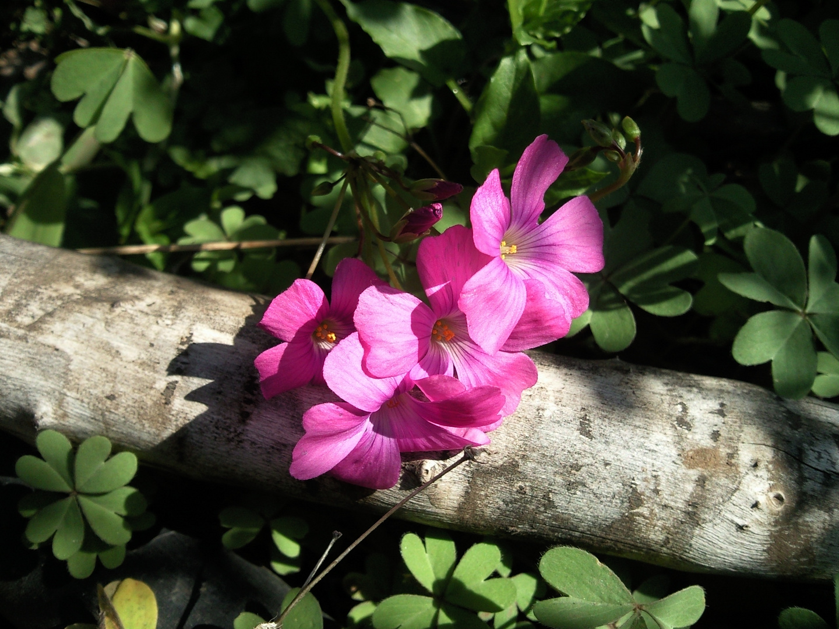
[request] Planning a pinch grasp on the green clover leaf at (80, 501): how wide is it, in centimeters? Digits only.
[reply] 2.1
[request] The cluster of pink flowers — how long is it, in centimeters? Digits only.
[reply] 5.7
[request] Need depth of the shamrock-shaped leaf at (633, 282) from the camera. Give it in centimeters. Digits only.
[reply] 14.0
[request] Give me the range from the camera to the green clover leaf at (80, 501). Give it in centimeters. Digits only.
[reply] 12.7
